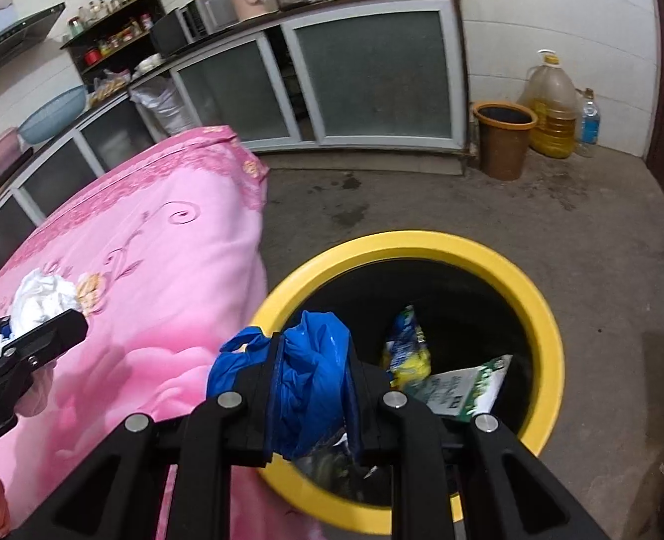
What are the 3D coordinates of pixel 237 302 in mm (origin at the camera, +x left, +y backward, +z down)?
(94, -297, 33)

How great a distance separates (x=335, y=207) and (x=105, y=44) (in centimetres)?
216.8

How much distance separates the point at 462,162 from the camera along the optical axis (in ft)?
3.569

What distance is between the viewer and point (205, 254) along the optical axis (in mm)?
309

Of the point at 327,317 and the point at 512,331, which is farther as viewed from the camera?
the point at 512,331

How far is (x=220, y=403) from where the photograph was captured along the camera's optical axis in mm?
74

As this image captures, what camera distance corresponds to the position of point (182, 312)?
9.53 inches

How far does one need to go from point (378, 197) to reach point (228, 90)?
0.866m

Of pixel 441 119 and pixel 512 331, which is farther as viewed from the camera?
pixel 441 119

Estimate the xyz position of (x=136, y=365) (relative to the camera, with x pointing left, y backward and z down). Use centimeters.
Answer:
(16.0, -20.7, 8.0)

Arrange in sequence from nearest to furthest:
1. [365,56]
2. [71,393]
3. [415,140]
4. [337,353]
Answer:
[337,353], [71,393], [365,56], [415,140]

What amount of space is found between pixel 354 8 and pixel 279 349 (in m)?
1.088

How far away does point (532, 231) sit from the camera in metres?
0.872

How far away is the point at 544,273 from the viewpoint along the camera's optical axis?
0.762 meters

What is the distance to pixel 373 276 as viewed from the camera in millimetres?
325

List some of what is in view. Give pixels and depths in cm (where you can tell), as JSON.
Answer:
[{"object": "scrunched blue plastic bag", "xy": [311, 378], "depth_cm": 9.6}, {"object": "large yellowish oil jug", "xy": [552, 108], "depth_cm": 96.9}, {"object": "brown plastic bucket", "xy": [505, 138], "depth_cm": 92.8}, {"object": "glass-fronted kitchen cabinets", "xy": [371, 73]}, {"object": "concrete floor", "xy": [609, 238]}]

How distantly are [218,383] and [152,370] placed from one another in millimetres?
132

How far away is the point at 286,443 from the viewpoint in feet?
0.336
